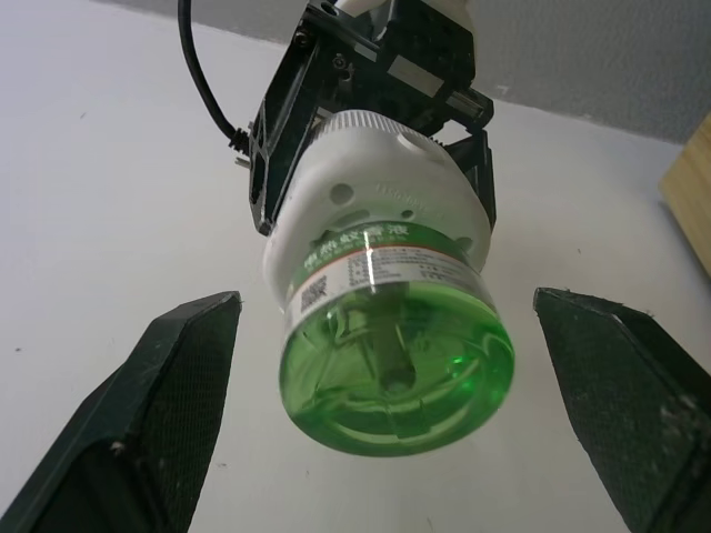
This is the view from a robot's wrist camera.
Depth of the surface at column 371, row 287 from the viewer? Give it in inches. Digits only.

3.1

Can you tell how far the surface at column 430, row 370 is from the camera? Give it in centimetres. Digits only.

9.0

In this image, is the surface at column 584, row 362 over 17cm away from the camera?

No.

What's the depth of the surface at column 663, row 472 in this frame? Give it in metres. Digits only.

0.063

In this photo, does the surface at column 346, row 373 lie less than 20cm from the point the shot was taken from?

Yes.

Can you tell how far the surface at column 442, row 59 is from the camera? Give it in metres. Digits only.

0.143

